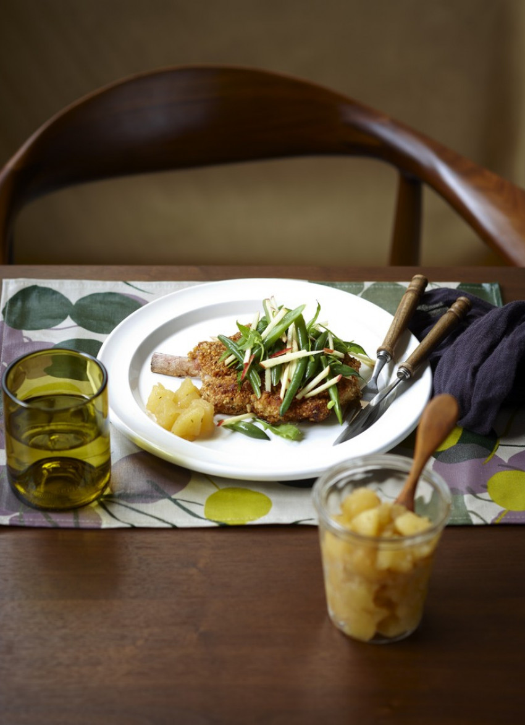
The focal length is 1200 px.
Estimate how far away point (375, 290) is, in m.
1.157
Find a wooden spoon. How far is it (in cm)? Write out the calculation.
Pixel: (428, 441)
Opposite edges: (403, 504), (447, 394)
Apparent size = √((447 - 403)² + (504 - 394)²) = 118 px
Real size ≈ 7.7 cm
Depth = focal length · real size / apparent size = 1200 · 7.7 / 118 = 78.3 cm
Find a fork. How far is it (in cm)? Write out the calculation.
Pixel: (394, 333)
Opposite edges: (362, 403), (420, 274)
Apparent size = √((420 - 362)² + (403 - 274)²) = 141 px
Real size ≈ 12.4 cm
Depth = focal length · real size / apparent size = 1200 · 12.4 / 141 = 105.5 cm
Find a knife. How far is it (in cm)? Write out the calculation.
Pixel: (405, 370)
Opposite edges: (334, 445), (467, 299)
Apparent size = √((467 - 334)² + (445 - 299)²) = 197 px
Real size ≈ 16.6 cm
Depth = focal length · real size / apparent size = 1200 · 16.6 / 197 = 101.1 cm
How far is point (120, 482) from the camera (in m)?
0.915
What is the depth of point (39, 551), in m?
0.855
